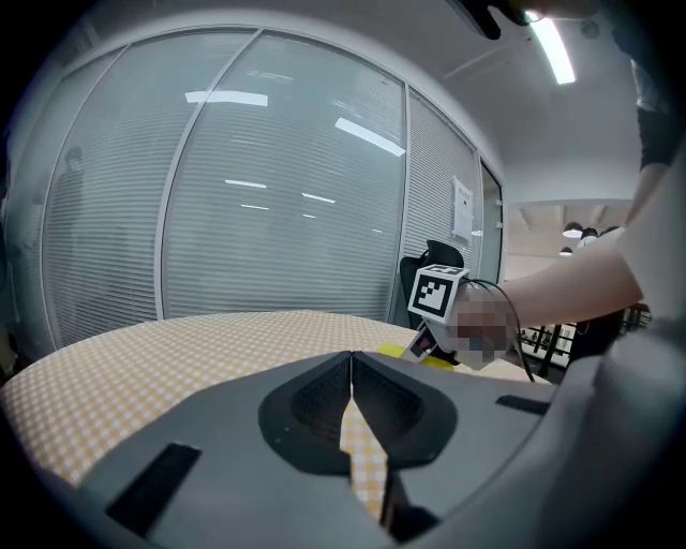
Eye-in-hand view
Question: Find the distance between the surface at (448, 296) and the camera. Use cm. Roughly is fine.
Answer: 19 cm.

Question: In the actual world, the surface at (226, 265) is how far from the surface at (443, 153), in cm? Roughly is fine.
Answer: 156 cm.

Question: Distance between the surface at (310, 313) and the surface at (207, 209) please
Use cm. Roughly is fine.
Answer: 55 cm.

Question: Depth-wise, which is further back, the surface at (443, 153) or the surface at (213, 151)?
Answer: The surface at (443, 153).

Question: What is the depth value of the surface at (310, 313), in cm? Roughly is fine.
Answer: 58 cm.

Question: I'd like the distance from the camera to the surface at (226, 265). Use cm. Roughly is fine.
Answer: 53 cm.

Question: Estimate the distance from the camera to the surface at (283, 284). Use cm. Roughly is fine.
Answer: 64 cm.

